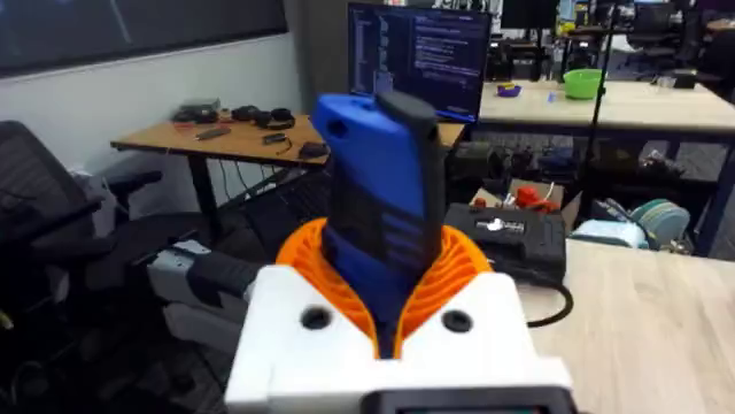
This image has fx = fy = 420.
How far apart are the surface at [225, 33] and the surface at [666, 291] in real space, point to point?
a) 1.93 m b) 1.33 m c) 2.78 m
c
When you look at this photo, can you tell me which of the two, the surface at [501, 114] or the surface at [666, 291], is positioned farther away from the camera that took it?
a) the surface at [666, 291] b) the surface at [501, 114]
b
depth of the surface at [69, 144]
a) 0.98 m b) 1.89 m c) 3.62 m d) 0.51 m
b
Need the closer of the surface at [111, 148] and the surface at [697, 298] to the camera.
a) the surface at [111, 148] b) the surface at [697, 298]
b
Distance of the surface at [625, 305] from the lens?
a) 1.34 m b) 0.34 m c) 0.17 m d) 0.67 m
d
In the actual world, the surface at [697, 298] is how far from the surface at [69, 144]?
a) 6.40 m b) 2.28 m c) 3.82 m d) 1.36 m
b
